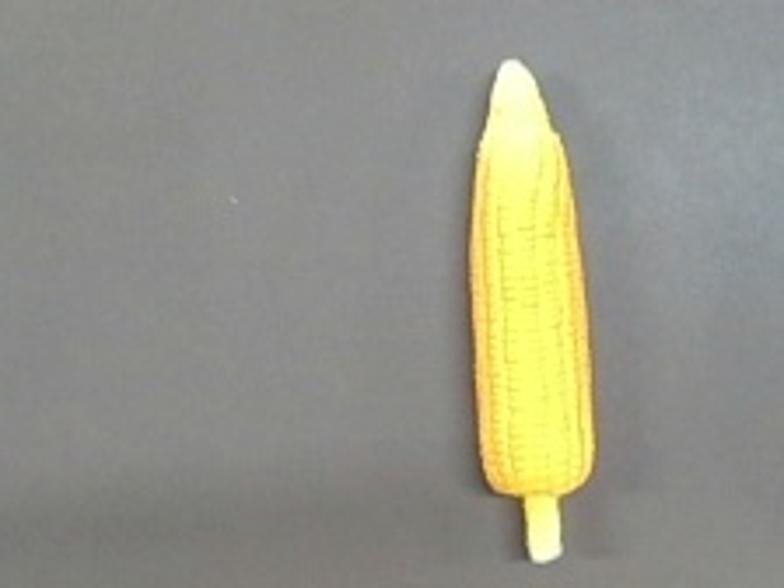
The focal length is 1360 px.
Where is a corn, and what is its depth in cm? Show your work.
Pixel: (530, 292)
Opposite edges: (515, 64), (544, 560)
Span in the image = sqrt((544 - 515)^2 + (560 - 64)^2) = 497 px
True span: about 21.0 cm
Depth = focal length * true span / span in the image = 1360 * 21.0 / 497 = 57.5 cm
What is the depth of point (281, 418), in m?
0.60
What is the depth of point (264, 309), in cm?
59.6
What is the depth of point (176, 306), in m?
0.60
